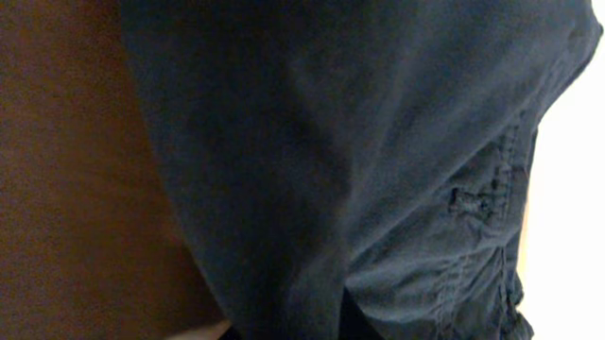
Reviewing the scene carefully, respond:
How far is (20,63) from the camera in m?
0.059

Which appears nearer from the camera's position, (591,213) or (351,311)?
(351,311)

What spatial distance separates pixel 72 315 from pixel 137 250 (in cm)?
1.9

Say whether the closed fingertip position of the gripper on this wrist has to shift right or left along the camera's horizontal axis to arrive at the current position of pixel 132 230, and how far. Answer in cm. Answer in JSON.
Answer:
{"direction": "left", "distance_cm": 4.2}

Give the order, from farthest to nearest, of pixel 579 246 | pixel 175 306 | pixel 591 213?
pixel 579 246, pixel 591 213, pixel 175 306

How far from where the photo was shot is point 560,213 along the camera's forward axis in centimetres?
33.0

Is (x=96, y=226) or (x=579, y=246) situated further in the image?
(x=579, y=246)

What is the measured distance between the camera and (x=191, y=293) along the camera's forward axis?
0.291 feet

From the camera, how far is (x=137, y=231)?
7.6 centimetres

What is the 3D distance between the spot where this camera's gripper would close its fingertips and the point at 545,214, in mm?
367

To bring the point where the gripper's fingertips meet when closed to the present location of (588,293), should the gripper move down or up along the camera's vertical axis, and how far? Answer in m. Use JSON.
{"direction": "down", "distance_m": 0.109}

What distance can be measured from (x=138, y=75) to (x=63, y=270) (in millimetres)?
48

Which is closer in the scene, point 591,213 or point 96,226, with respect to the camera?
point 96,226

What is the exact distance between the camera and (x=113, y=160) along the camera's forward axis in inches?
2.78

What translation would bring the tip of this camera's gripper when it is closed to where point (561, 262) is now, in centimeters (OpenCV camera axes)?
(30.3, 7.4, 26.1)

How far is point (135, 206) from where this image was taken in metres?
0.075

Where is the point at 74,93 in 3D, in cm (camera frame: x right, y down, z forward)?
(-4.9, -1.6, 6.4)

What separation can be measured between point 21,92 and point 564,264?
483 millimetres

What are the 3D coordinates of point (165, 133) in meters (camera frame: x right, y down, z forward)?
(-0.036, -0.010, 0.078)

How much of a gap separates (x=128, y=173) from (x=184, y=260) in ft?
0.095

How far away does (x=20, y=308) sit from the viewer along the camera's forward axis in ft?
0.214

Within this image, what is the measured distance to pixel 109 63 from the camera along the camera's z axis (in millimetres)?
67

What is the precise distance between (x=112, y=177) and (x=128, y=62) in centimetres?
2.7

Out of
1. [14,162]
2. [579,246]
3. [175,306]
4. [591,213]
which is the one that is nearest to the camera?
[14,162]

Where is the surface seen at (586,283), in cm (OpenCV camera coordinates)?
(32.4, 13.0, 35.0)

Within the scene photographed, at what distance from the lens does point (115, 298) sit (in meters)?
0.076
